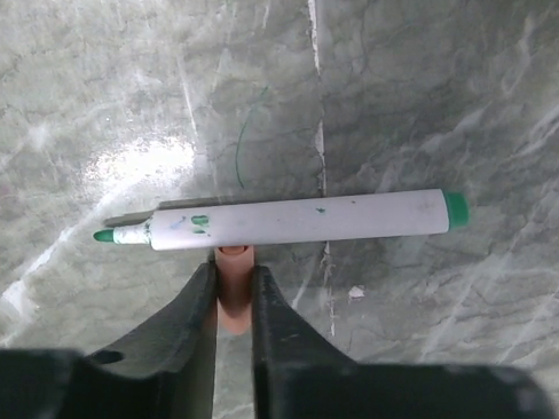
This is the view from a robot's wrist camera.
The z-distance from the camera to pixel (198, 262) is 6 inches.
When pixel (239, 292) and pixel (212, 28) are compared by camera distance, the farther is pixel (239, 292).
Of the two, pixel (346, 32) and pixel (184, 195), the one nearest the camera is pixel (346, 32).
